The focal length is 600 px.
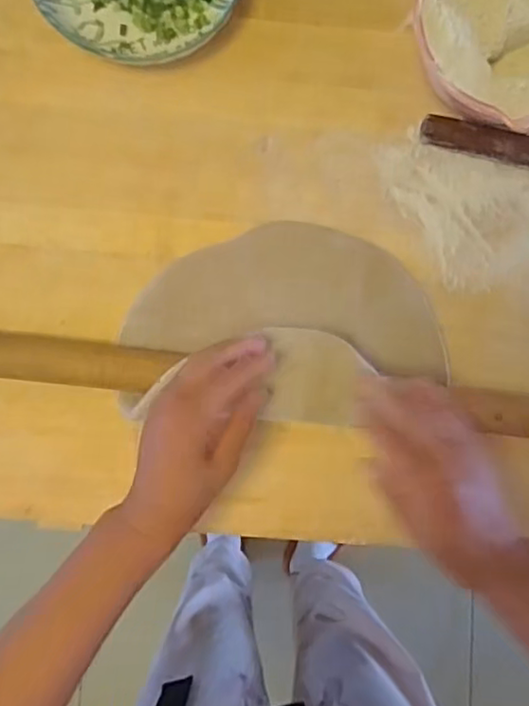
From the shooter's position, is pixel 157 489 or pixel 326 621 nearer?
pixel 157 489

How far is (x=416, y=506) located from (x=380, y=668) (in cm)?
45.7

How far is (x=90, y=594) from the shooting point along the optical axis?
1.323 feet

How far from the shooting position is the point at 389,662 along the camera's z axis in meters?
0.771

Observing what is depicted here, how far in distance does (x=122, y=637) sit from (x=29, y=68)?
1.123 meters

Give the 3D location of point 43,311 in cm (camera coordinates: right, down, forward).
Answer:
(-18.0, -3.6, 52.0)

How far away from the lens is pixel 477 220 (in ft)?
1.665

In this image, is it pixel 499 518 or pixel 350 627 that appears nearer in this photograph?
pixel 499 518

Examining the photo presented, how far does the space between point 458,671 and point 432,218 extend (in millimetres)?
1131

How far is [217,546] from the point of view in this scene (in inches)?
44.61

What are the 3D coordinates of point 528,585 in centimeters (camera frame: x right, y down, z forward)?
(17.2, 15.0, 39.1)

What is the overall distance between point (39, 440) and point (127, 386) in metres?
0.099

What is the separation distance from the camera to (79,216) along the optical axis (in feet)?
1.718

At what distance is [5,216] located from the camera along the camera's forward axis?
20.62 inches

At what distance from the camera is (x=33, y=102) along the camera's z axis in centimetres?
52.3

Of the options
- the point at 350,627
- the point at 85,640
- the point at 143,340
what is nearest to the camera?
the point at 85,640

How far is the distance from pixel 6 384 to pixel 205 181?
0.233 metres

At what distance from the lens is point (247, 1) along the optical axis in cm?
51.1

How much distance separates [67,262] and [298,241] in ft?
0.635

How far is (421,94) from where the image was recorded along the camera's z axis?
0.508 metres

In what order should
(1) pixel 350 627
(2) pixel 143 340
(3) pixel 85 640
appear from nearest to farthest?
(3) pixel 85 640, (2) pixel 143 340, (1) pixel 350 627

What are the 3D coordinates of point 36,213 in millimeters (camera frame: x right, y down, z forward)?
(-190, -119, 525)

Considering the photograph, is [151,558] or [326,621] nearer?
[151,558]
